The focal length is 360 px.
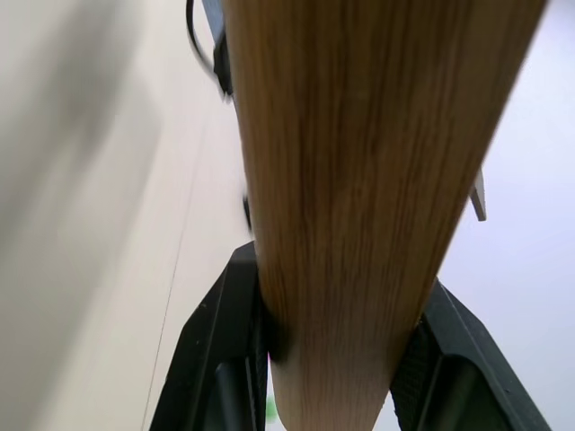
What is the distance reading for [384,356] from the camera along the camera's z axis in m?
0.068

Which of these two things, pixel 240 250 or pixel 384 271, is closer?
pixel 384 271

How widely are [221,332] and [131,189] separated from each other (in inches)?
10.53

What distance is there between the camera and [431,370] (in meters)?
0.060

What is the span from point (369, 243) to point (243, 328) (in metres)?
0.026

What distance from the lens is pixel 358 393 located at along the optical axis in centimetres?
7.9

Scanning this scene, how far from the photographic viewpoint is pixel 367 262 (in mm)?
54

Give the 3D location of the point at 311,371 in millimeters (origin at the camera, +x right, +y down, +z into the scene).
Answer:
(6, 32, 73)

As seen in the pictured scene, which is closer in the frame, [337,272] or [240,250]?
[337,272]

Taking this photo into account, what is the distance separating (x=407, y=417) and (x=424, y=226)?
0.139 feet

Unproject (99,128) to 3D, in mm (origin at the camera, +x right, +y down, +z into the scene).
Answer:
(-143, -67, 274)

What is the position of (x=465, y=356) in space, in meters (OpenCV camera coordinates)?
(0.030, 0.023, 0.058)

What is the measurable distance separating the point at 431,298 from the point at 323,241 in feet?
0.104

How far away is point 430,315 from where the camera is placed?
6.5 centimetres

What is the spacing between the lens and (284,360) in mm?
75

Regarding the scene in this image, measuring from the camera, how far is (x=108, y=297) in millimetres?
241

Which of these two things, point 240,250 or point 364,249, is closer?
point 364,249

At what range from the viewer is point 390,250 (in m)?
0.054

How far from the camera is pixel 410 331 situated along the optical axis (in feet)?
0.212

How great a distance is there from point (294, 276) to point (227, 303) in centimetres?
1.6
